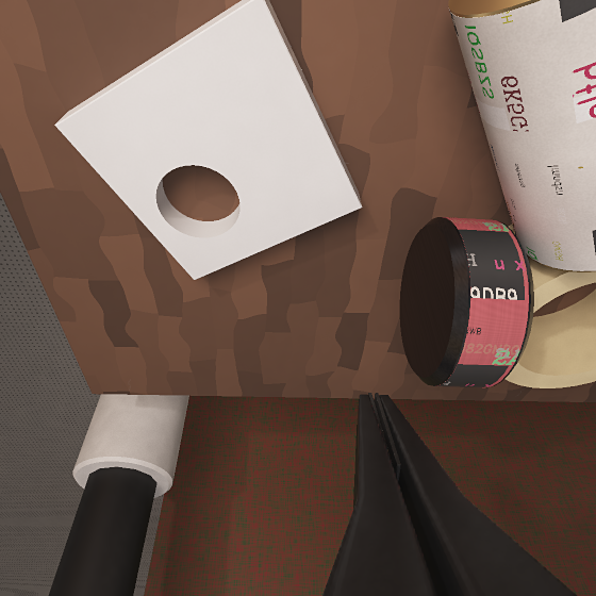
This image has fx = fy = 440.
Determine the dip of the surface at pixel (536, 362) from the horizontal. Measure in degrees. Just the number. 90
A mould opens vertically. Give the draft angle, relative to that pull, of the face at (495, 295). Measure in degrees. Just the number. 41
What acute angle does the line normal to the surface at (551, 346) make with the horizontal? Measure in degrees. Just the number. 0
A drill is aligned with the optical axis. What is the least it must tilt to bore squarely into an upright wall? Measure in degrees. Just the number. 47
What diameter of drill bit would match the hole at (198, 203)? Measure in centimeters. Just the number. 4.0
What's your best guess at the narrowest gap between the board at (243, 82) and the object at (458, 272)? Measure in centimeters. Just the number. 3.5
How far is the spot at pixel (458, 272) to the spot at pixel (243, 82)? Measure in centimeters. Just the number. 11.8
